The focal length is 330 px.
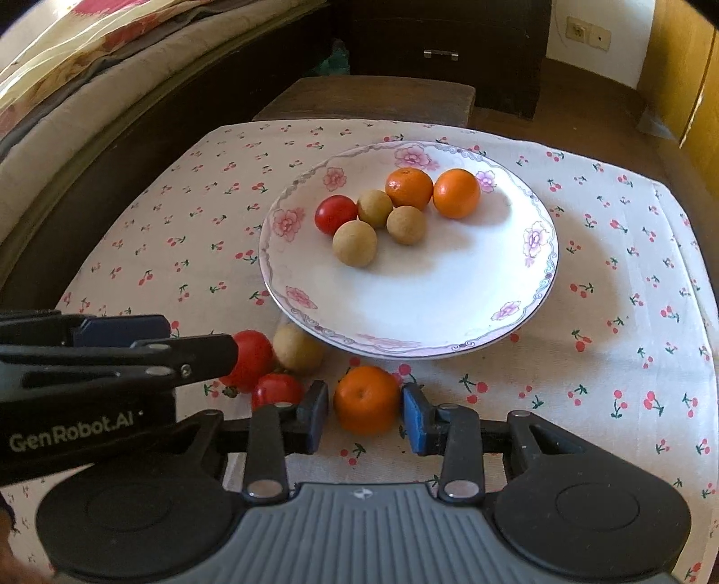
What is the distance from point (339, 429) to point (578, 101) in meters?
1.244

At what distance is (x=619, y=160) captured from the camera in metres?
0.637

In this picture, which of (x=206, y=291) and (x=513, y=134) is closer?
(x=206, y=291)

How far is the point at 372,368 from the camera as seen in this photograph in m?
0.155

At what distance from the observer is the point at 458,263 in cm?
20.4

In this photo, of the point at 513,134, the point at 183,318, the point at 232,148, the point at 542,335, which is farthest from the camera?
the point at 513,134

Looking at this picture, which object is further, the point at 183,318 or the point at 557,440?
the point at 183,318

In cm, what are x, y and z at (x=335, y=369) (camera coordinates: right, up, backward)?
(-1.5, -3.1, -18.3)

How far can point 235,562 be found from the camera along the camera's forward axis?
38 millimetres

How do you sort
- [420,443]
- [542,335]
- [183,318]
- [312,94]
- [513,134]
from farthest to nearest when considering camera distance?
[513,134] → [312,94] → [183,318] → [542,335] → [420,443]

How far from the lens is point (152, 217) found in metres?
0.276

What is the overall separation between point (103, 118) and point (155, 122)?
0.263 ft

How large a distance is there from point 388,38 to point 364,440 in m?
0.913

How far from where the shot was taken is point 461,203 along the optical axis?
208 millimetres

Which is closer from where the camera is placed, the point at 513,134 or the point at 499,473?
the point at 499,473

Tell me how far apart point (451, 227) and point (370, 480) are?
16.5cm

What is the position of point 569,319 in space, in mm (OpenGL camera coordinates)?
(128, -3, -180)

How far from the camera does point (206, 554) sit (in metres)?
0.038

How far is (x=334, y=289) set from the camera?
0.664 feet

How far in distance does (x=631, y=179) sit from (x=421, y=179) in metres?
0.233

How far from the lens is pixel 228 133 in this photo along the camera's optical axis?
0.353 meters

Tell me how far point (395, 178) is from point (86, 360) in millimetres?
207

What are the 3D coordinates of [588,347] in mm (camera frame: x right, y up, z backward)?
(136, -20, -169)
